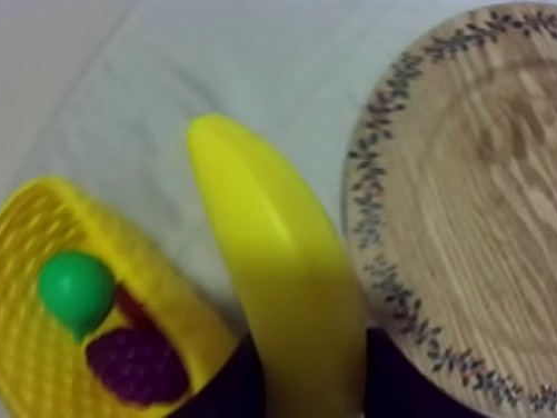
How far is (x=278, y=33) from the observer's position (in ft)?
1.18

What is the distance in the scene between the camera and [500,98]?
0.948ft

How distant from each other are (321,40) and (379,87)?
70 mm

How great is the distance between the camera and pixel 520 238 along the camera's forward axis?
27.9cm

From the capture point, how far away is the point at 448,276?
294 mm

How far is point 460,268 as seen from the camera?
292 millimetres

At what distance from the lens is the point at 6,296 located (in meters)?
0.33

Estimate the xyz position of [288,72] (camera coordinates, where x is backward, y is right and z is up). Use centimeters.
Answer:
(-35.5, 0.8, 11.6)

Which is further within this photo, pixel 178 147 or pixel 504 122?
pixel 178 147

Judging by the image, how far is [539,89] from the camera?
0.28 meters

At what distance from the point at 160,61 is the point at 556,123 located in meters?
0.36

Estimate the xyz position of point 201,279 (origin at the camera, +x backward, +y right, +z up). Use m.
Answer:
(-0.367, -0.067, -0.061)

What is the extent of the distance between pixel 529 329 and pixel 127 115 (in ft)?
1.35

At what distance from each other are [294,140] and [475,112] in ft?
0.48

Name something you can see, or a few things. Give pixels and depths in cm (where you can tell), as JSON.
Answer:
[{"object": "banana", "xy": [280, 278]}, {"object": "yellow basket", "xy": [8, 322], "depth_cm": 32.2}]

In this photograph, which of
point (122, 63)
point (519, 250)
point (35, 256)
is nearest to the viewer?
point (519, 250)

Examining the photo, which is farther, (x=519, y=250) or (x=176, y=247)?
(x=176, y=247)

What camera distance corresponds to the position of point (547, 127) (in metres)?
0.28
